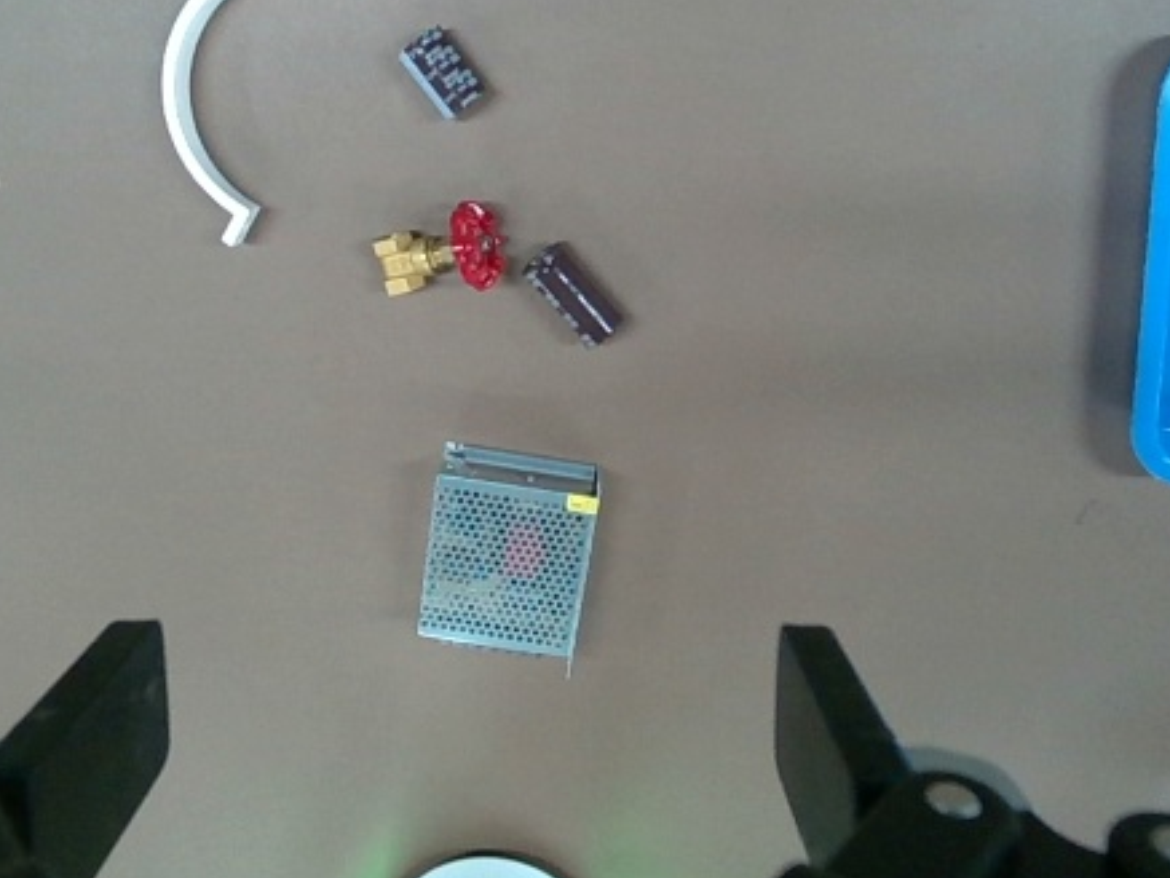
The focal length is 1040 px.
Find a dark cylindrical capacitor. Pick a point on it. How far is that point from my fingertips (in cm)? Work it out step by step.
Where the fingertips would meet: at (471, 682), depth ≈ 16.4 cm
Dark cylindrical capacitor: at (574, 293), depth ≈ 61.7 cm
Ahead = object depth − fingertip depth = 61.7 − 16.4 = 45.3 cm
Right of the fingertips ≈ 3.3 cm
Down from the fingertips ≈ -6.0 cm
Total distance = √(ahead² + right² + down²) = √(45.3² + 3.3² + (-6.0)²) = 45.8 cm
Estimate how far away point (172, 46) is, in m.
0.59
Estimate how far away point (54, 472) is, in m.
0.68
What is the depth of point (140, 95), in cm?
62.2
